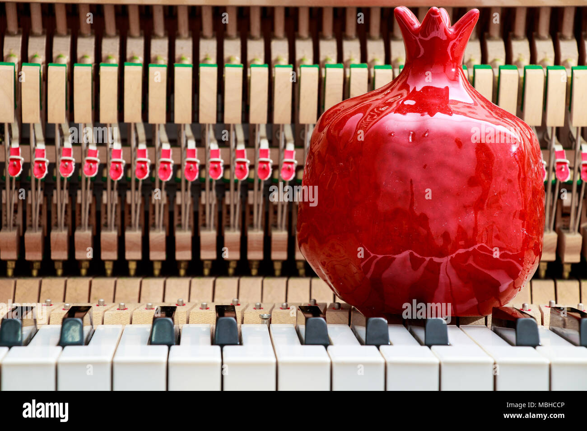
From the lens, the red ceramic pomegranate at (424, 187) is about 470 millimeters away.
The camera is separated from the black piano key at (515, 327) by 449 millimeters.
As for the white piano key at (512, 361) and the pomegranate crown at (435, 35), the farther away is the pomegranate crown.
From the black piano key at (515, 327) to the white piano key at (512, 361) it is 28 millimeters.
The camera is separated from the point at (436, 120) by 472 millimeters.
